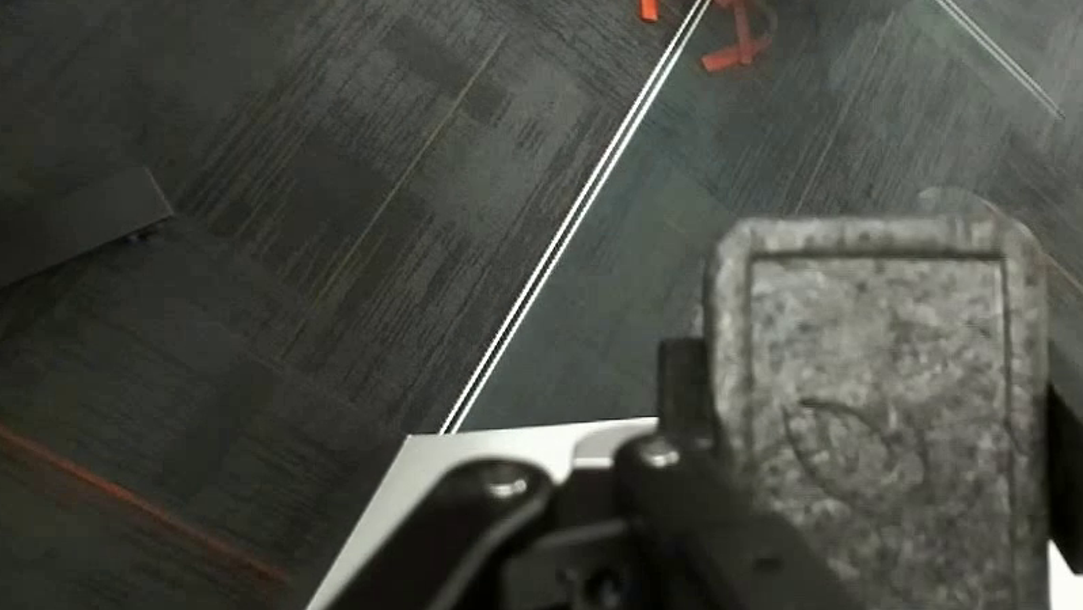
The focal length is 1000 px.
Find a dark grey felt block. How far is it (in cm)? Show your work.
Location: (877, 315)
Edges: (717, 407), (1043, 405)
Size in pixels = √((1043 − 717)² + (407 − 405)²) = 326 px
Actual size ≈ 4.7 cm
Distance = focal length × actual size ÷ size in pixels = 1000 × 4.7 ÷ 326 = 14.4 cm
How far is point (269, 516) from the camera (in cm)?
126.0
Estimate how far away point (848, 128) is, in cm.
186.7
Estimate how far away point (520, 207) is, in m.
1.502
